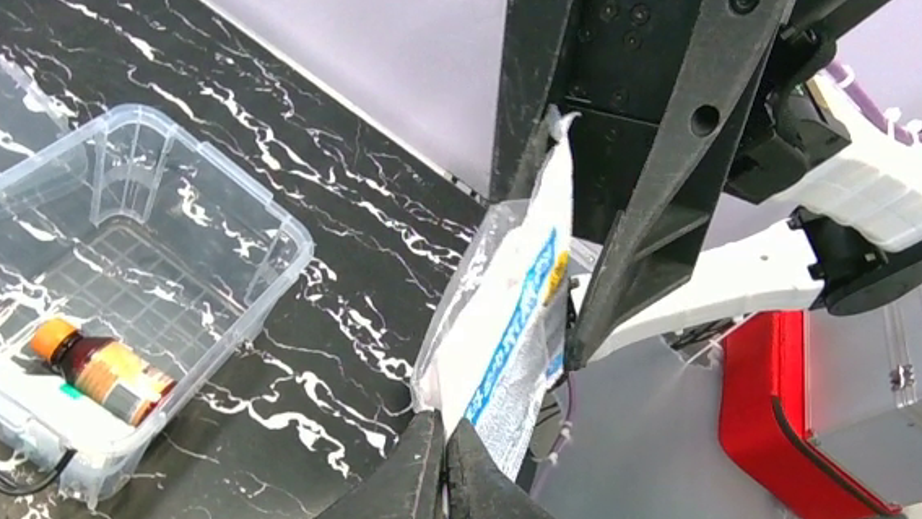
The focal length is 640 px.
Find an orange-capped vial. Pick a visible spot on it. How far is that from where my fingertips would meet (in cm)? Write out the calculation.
Where the fingertips would meet: pixel (444, 427), depth: about 14.9 cm
Orange-capped vial: pixel (100, 366), depth: about 42.2 cm
Forward = object depth - fingertip depth = 42.2 - 14.9 = 27.3 cm
Right of the fingertips: about -23.3 cm
Down from the fingertips: about -0.5 cm
Straight-line distance = sqrt(forward^2 + right^2 + down^2) = sqrt(27.3^2 + (-23.3)^2 + (-0.5)^2) = 35.9 cm
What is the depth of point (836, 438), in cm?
71.5
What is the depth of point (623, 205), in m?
0.236
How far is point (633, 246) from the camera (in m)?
0.185
